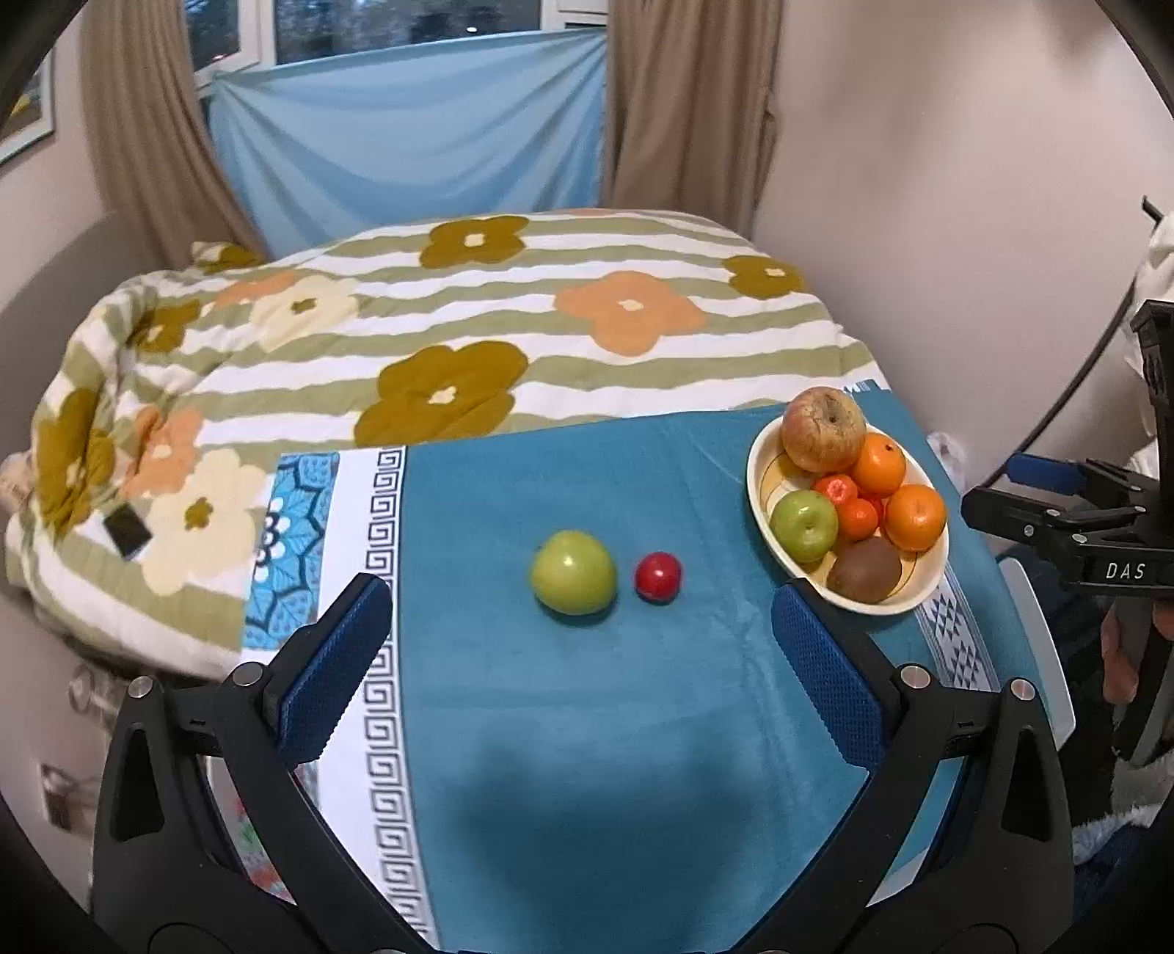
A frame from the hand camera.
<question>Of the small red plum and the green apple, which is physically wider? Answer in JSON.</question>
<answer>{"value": "green apple"}</answer>
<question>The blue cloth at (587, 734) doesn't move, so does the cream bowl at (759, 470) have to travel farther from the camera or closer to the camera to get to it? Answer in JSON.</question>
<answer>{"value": "closer"}</answer>
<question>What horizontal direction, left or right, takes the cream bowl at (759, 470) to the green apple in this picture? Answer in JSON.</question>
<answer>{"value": "left"}</answer>
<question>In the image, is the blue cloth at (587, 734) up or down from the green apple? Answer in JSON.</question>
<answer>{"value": "down"}</answer>
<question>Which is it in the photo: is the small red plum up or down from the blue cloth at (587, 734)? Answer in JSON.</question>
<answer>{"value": "up"}</answer>
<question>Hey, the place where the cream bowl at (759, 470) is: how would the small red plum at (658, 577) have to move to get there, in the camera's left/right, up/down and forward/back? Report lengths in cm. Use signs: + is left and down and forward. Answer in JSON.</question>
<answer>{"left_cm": -9.4, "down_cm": -6.5, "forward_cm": 6.5}</answer>
